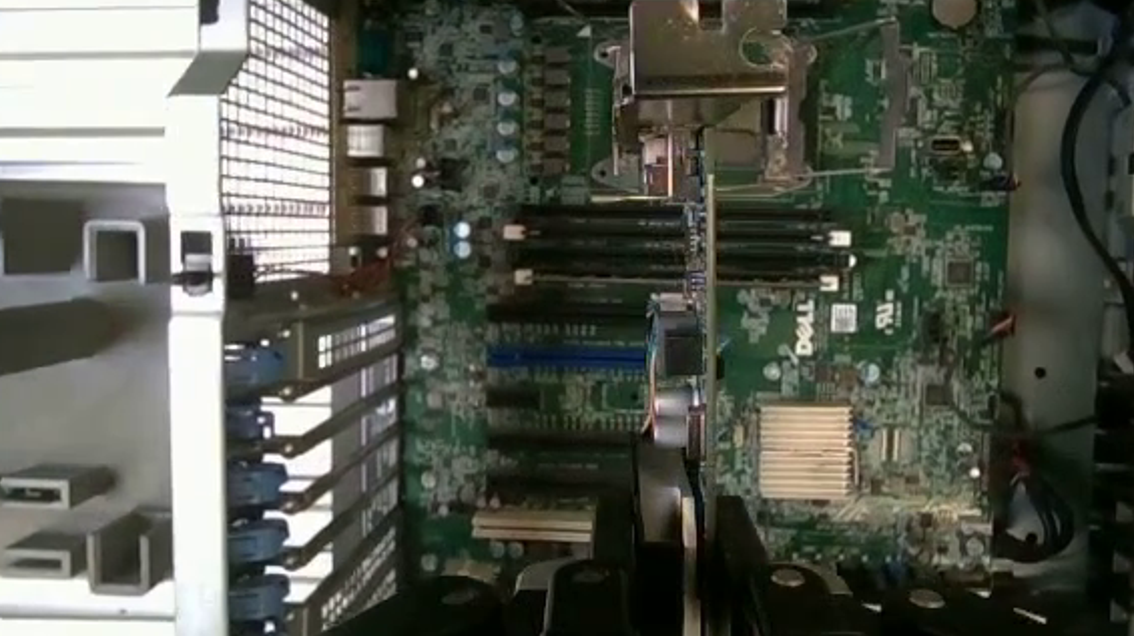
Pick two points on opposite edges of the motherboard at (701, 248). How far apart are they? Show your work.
Actual span: about 28.4 cm
Opposite edges: (396, 252), (1004, 246)
Span in the image = sqrt((1004 - 396)^2 + (252 - 246)^2) = 608 px
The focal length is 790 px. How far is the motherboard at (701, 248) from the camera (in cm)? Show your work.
Distance = focal length * actual span / span in the image = 790 * 28.4 / 608 = 36.9 cm
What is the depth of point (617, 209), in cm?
37.0
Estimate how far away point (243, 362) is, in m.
0.258
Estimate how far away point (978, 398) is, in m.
0.367
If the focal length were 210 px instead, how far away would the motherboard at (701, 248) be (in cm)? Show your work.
Distance = focal length * actual span / span in the image = 210 * 28.4 / 608 = 9.8 cm
